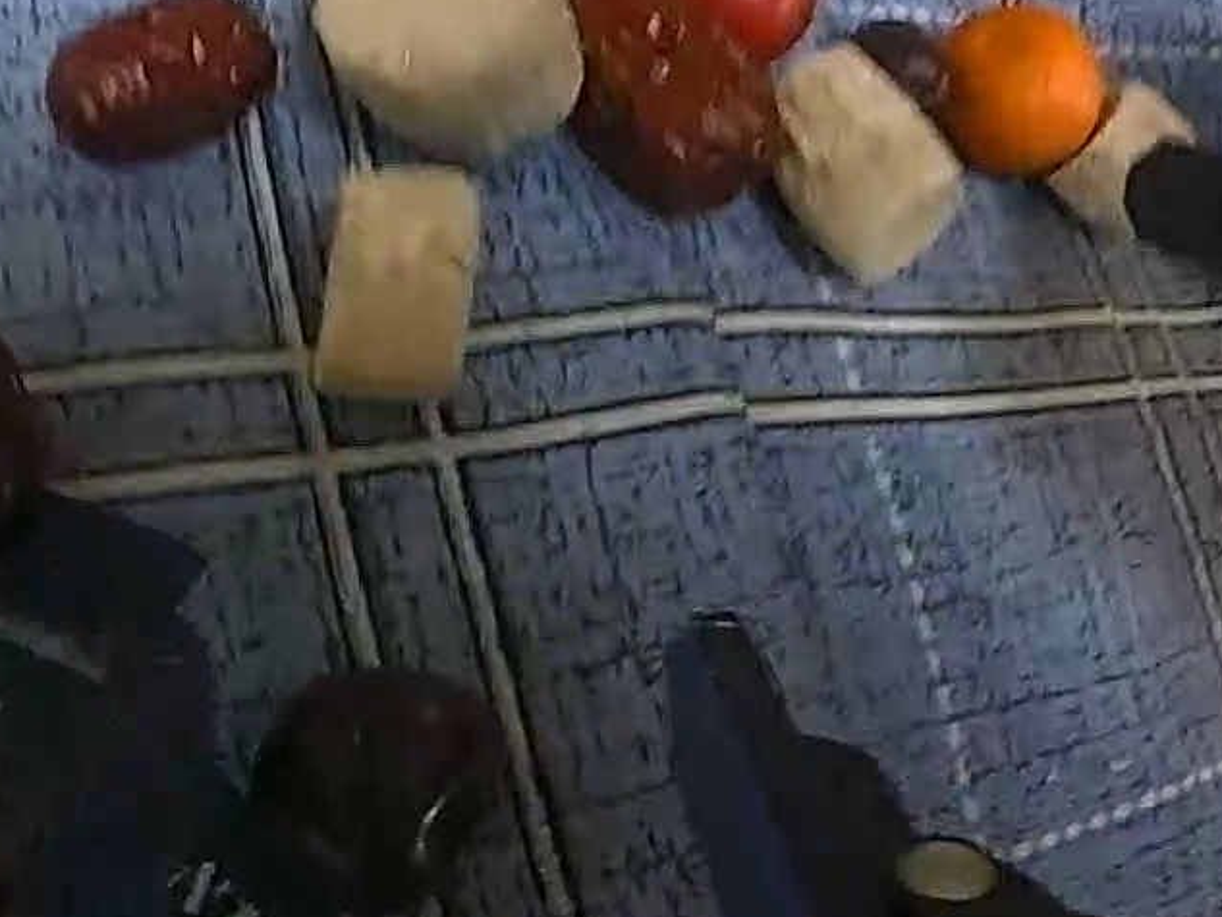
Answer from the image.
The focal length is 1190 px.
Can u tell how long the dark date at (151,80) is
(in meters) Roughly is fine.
0.03 m
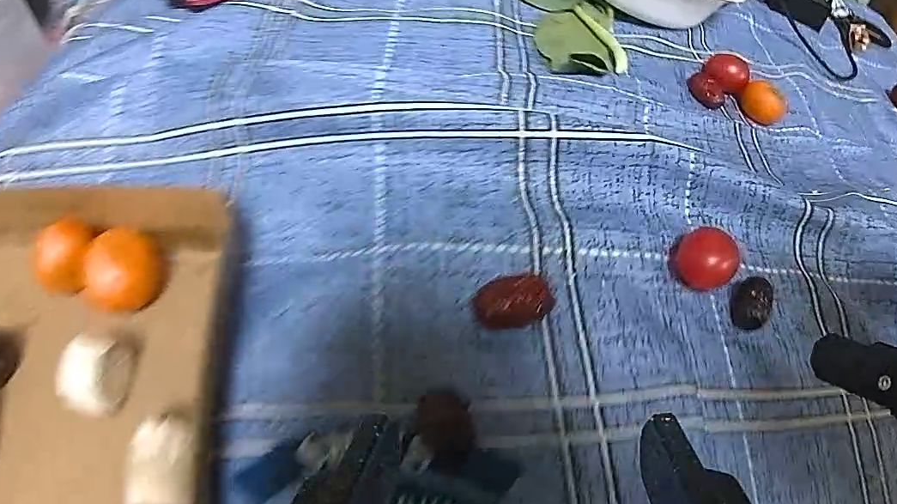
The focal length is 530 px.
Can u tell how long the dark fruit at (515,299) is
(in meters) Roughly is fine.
0.03 m
